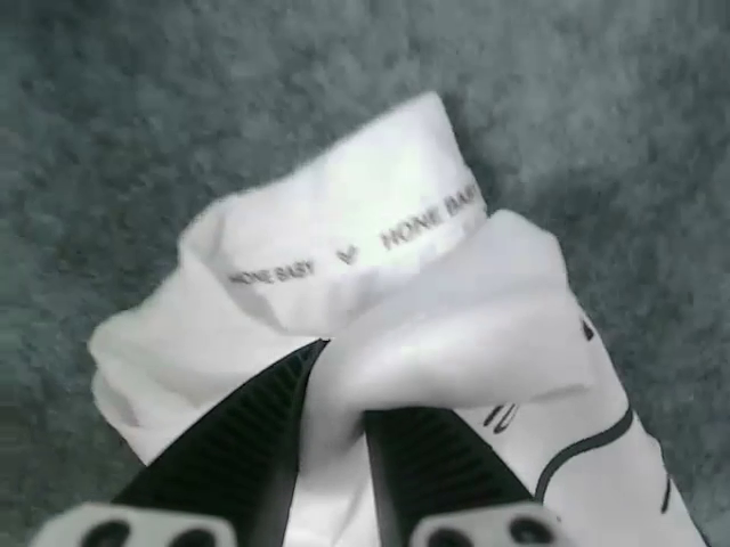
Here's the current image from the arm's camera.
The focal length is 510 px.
Point (674, 127) — depth? Tell me briefly.
Answer: Maybe 5.2 inches.
Can you tell how far point (140, 172) is from the camera? Answer in a sentence.
Answer: I'd say 5.2 inches.
Point (95, 336) is how far from the camera? Tell me briefly.
Answer: 5.5 inches from the camera.
What's the depth of point (486, 136) in this frame? Tell me briefly.
Answer: 5.1 inches, roughly.
Calculate the distance from point (674, 127) to point (140, 172). Answer in a sentence.
Answer: My estimate is 5.4 inches.
I want to know how far point (673, 285) is from the camera. Tell me briefly.
Answer: About 5.8 inches from the camera.
Quick one: depth of point (706, 515)? Answer in a sentence.
Answer: I'd say 7.2 inches.
